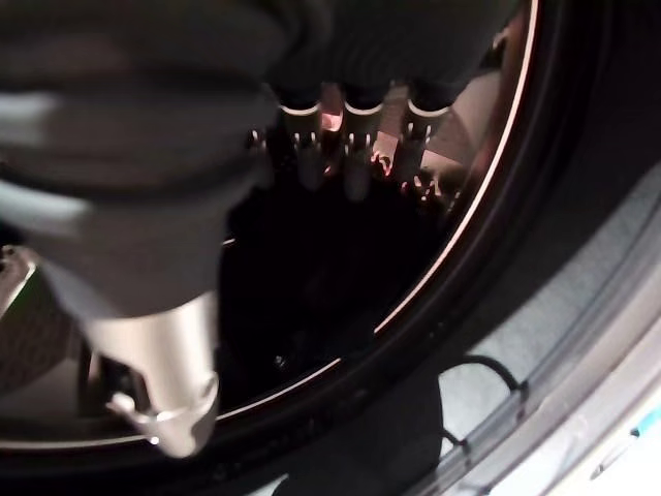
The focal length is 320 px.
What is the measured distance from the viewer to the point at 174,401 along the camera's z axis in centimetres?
8.4

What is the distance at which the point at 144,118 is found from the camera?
48 millimetres

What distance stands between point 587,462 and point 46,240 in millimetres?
237

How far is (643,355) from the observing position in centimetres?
15.3

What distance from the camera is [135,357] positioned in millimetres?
72

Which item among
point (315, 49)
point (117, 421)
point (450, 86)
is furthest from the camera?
point (117, 421)

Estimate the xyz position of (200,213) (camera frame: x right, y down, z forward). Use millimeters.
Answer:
(-22, -10, 62)

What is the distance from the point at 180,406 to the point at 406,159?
0.12 metres

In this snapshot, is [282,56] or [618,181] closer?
[282,56]

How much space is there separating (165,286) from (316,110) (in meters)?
0.09

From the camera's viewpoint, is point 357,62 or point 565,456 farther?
point 565,456

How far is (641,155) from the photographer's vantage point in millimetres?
151

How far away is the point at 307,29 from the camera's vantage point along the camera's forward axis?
0.198ft

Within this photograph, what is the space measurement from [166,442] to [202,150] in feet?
0.27

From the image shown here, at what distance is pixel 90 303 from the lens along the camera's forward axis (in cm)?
6.4

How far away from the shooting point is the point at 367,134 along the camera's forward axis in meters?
0.14

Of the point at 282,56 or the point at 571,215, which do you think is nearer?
the point at 282,56

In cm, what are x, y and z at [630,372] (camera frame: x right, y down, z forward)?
(15.1, 5.2, 15.5)

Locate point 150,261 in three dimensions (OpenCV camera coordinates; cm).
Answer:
(-3.2, 0.0, 6.3)

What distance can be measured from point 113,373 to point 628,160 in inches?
8.75

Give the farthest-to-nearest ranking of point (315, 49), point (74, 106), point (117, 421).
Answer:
point (117, 421) > point (315, 49) > point (74, 106)

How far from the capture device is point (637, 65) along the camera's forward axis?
0.15 meters

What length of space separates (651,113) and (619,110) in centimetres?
1.4
